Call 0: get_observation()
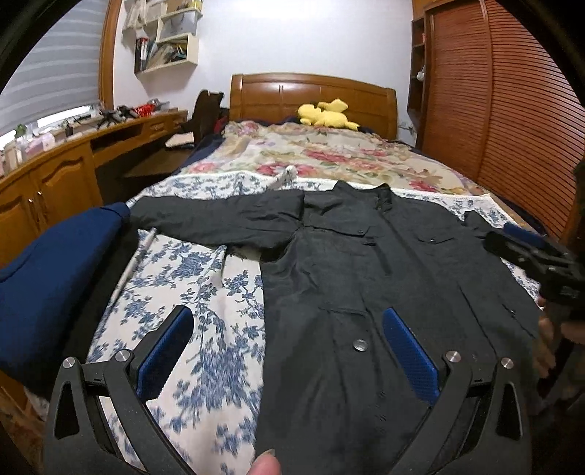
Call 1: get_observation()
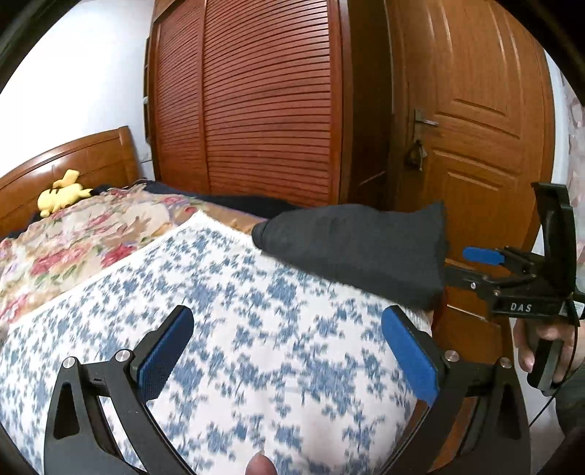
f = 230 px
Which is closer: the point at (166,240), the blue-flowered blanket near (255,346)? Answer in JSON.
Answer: {"answer": "blue-flowered blanket near (255,346)"}
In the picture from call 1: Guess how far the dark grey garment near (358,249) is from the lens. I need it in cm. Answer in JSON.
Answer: {"answer_cm": 40.8}
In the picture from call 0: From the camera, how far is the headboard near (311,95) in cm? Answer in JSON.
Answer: {"answer_cm": 150.3}
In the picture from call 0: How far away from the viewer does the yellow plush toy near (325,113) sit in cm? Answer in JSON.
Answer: {"answer_cm": 145.4}
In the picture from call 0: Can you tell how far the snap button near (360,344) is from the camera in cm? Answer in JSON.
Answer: {"answer_cm": 20.1}
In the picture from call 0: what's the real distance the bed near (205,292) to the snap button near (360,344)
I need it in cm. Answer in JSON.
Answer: {"answer_cm": 18.2}
